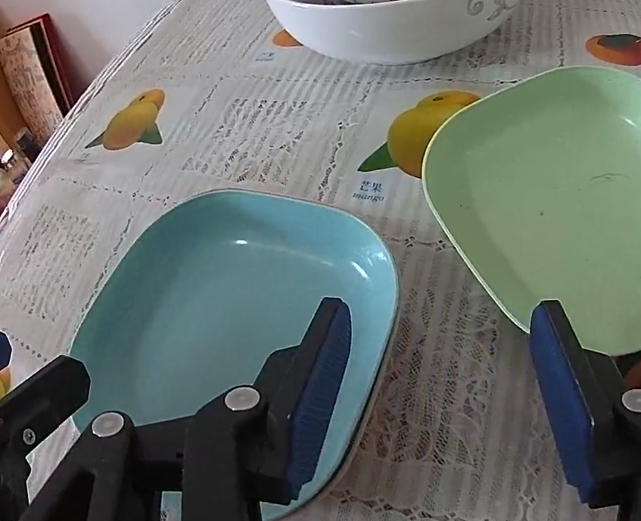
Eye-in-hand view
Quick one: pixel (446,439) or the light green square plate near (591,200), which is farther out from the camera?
That's the light green square plate near (591,200).

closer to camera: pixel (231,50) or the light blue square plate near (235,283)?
The light blue square plate near (235,283) is in front.

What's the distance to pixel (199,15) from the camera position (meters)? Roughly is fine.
Roughly 0.42 meters.

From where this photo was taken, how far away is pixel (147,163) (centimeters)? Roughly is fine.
Roughly 31 centimeters from the viewpoint.

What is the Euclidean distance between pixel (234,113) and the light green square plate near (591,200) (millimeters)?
Somewhere around 235 millimeters.

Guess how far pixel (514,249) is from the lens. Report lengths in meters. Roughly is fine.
About 0.20 meters from the camera.

